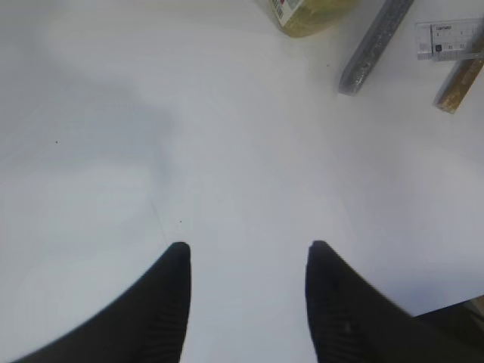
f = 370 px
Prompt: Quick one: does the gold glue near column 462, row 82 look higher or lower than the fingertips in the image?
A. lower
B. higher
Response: B

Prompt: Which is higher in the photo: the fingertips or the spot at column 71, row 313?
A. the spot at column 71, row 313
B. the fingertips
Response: B

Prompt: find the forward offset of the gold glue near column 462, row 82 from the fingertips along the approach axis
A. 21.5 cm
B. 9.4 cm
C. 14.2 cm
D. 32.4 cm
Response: A

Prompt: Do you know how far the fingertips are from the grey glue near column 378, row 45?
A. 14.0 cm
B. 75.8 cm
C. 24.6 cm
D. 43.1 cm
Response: C

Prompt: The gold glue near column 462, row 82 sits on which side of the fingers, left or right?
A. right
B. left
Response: A

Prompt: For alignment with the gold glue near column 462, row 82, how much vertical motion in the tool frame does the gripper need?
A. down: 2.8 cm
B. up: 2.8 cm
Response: B

